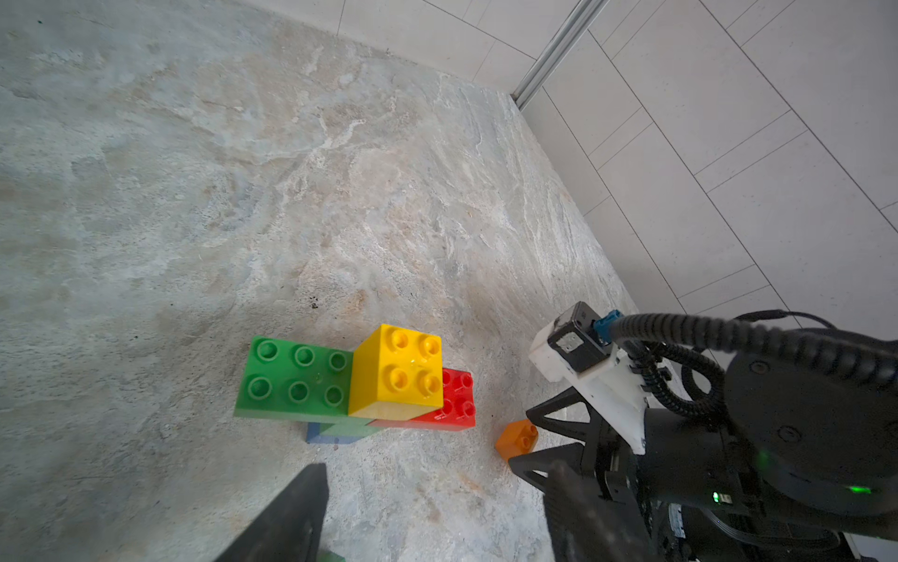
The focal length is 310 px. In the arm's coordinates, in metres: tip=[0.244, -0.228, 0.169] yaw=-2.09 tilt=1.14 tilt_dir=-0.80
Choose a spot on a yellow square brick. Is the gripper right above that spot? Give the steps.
Yellow square brick: at (397, 359)
Spot straight below the gripper: (314, 499)
Error right in the image ≈ -0.005 m, ignoring height (the point only appears right of the landing spot because of the viewpoint)
Error up in the image ≈ 0.042 m
Image right, in the arm's axes = (cos(yaw), sin(yaw)) = (cos(-2.09), sin(-2.09)) = (-0.496, -0.868)
Image up, in the arm's axes = (-sin(yaw), cos(yaw)) = (0.868, -0.496)
Move = error right * image right + error up * image up = -0.005 * (-0.496, -0.868) + 0.042 * (0.868, -0.496) = (0.039, -0.016) m
Target = tip + move = (0.244, -0.228) + (0.039, -0.016) = (0.283, -0.244) m
Length of the move = sqrt(0.039^2 + (-0.016)^2) = 0.042 m
Lined up (within 0.02 m)? 0.042 >= 0.02, so no
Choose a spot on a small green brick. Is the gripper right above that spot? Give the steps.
Small green brick: at (294, 385)
Spot straight below the gripper: (314, 499)
Error right in the image ≈ -0.039 m
Error up in the image ≈ 0.036 m
Image right, in the arm's axes = (cos(yaw), sin(yaw)) = (cos(-2.09), sin(-2.09)) = (-0.496, -0.868)
Image up, in the arm's axes = (-sin(yaw), cos(yaw)) = (0.868, -0.496)
Move = error right * image right + error up * image up = -0.039 * (-0.496, -0.868) + 0.036 * (0.868, -0.496) = (0.051, 0.016) m
Target = tip + move = (0.244, -0.228) + (0.051, 0.016) = (0.295, -0.212) m
Length of the move = sqrt(0.051^2 + 0.016^2) = 0.053 m
Lined up (within 0.02 m)? 0.053 >= 0.02, so no
